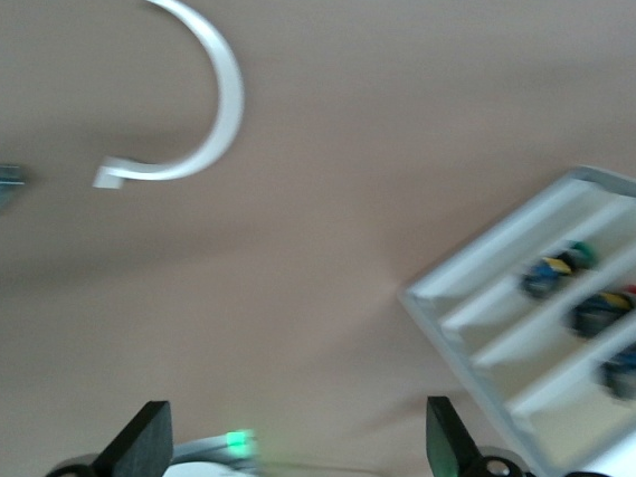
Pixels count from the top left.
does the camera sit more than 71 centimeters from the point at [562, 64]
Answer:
No
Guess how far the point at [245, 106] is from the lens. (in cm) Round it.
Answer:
~42 centimeters
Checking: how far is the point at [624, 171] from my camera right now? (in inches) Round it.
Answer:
~22 inches
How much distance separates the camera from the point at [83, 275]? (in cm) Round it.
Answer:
~46 centimeters
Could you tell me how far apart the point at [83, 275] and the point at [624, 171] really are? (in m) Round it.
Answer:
~0.67 meters
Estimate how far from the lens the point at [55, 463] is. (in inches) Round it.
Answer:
~22 inches
